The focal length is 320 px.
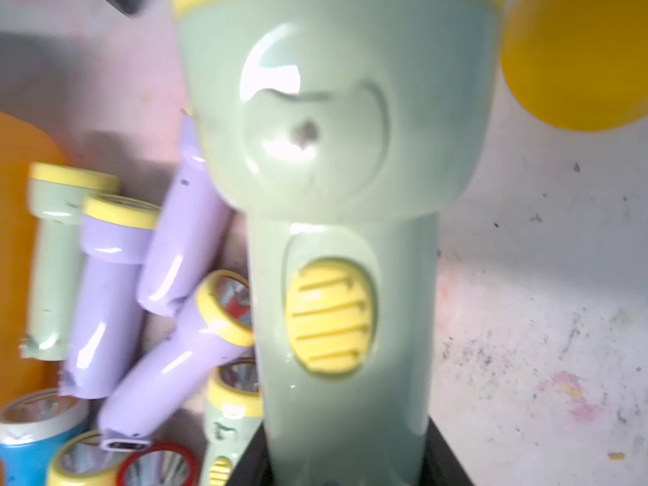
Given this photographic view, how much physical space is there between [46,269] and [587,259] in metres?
0.328

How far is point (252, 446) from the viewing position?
0.069 m

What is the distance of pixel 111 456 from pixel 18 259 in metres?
0.134

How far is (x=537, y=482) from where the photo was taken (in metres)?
0.172

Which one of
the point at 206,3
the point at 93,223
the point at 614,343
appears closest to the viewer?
the point at 206,3

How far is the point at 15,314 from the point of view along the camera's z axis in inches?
8.78

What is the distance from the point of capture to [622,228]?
0.538 ft

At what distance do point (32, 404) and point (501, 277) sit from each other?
1.032 ft

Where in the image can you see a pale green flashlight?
(332, 154)

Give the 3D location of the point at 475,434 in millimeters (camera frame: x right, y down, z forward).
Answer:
(88, 103, 181)

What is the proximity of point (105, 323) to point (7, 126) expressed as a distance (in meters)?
0.132

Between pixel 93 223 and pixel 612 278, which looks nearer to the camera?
pixel 612 278

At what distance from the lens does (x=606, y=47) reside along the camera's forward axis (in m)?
0.113

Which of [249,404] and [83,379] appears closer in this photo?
[249,404]

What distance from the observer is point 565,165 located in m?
0.172

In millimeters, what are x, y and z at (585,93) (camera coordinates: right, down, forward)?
(118, -63, 137)

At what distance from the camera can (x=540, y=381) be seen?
173mm

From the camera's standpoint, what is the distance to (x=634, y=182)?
163 millimetres
